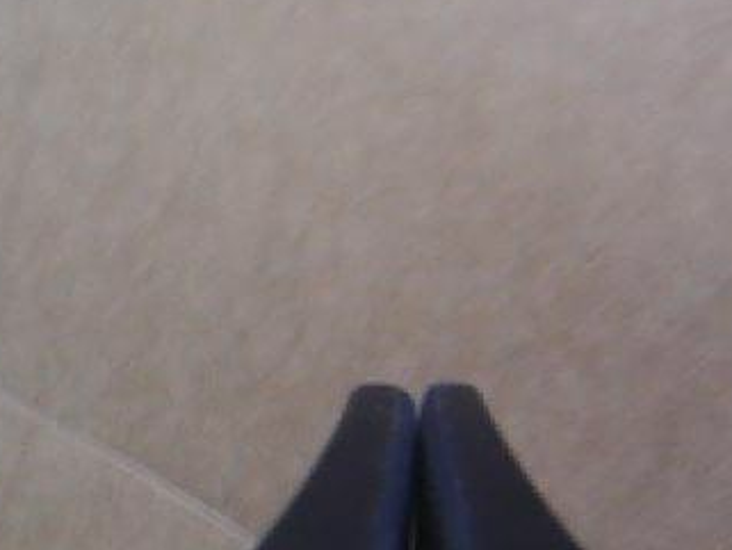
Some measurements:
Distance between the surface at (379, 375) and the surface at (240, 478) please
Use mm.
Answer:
Around 48 mm.
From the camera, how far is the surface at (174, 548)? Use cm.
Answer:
I'd estimate 31.5 cm.
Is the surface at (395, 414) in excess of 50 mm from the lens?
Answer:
yes
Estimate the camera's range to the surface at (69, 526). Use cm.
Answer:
32.1 cm from the camera.
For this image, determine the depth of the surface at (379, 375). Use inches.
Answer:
11.2 in from the camera.
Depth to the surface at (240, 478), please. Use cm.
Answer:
30.1 cm.
